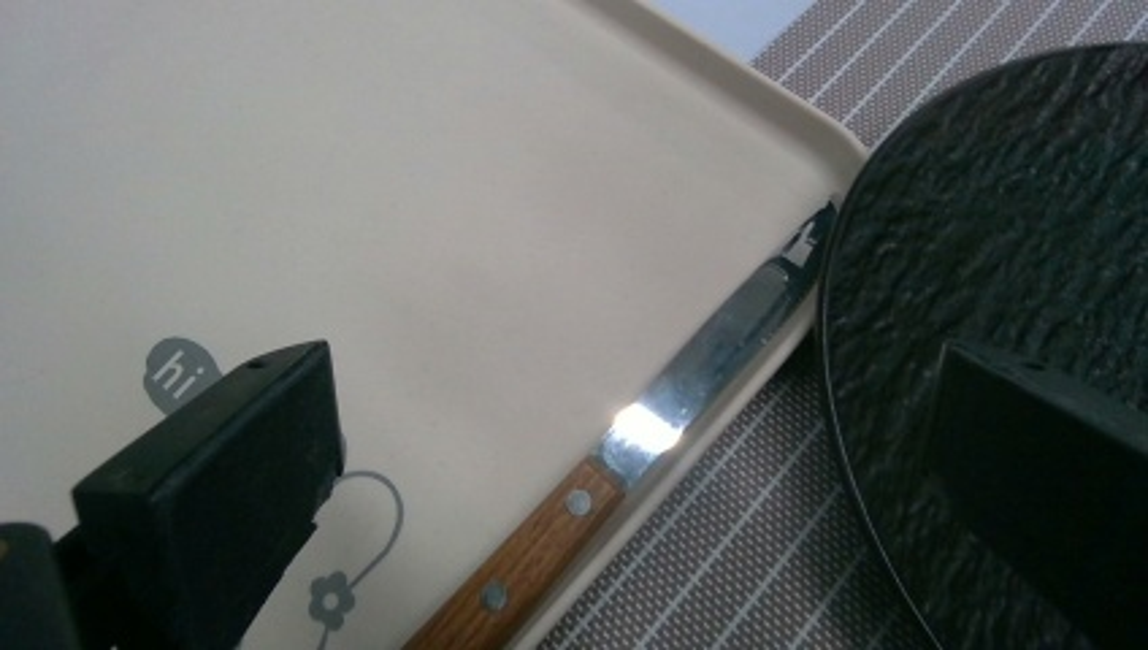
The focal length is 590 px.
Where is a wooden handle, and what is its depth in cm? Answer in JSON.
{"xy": [475, 621], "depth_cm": 12.7}
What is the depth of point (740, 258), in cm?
17.2
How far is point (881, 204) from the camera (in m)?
0.154
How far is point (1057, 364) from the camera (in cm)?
14.8
